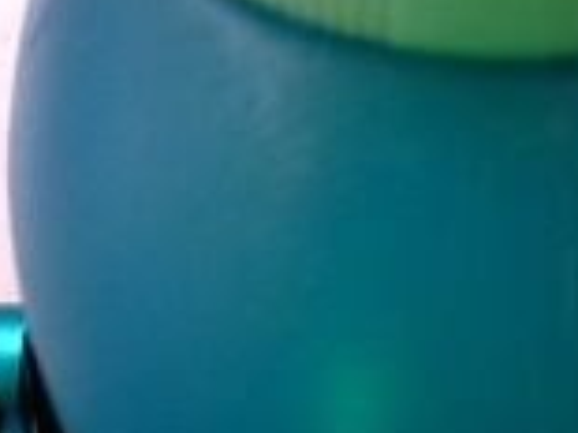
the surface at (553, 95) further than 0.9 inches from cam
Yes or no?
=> yes
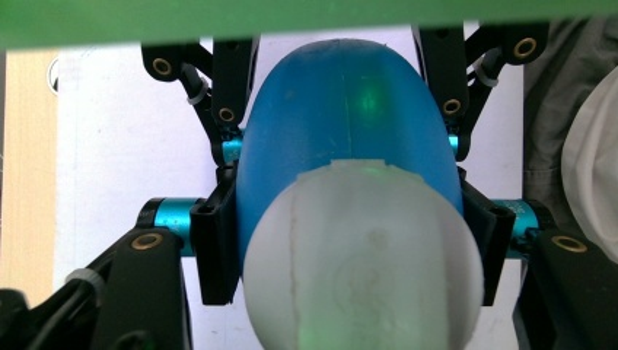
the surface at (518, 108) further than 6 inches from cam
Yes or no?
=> yes
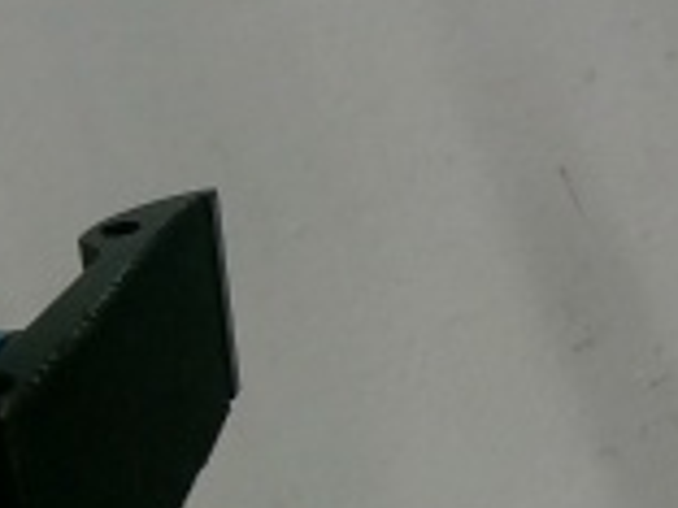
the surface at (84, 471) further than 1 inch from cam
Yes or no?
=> yes
